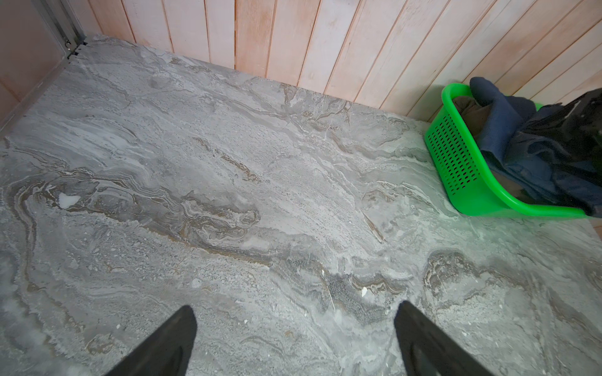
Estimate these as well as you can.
Moving straight along its axis, the tool tip reaches the level of the green basket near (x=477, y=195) after 24.4 centimeters.
For the fingers to line up with the green basket, the hand should shift 30.5 centimeters to the right.
